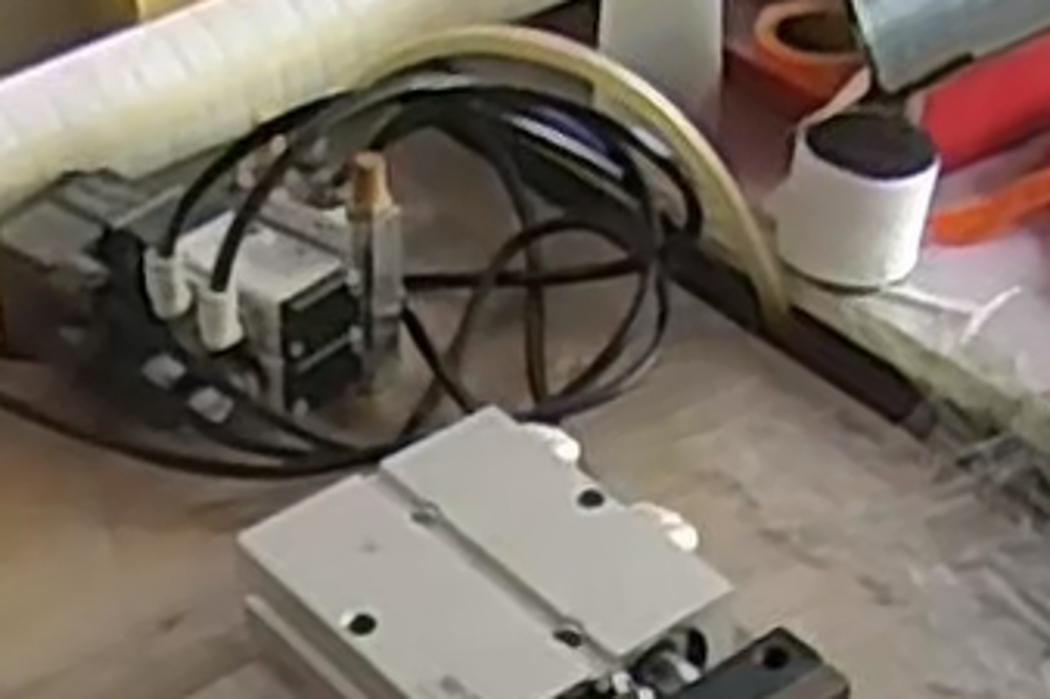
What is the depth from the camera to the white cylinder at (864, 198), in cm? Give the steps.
Edge pixels: (861, 105), (861, 292)
True size across the view ≈ 6.6 cm
Apparent size = 292 - 105 = 187 px
Focal length ≈ 2070 px
Depth = focal length · true size / apparent size = 2070 · 6.6 / 187 = 73.1 cm
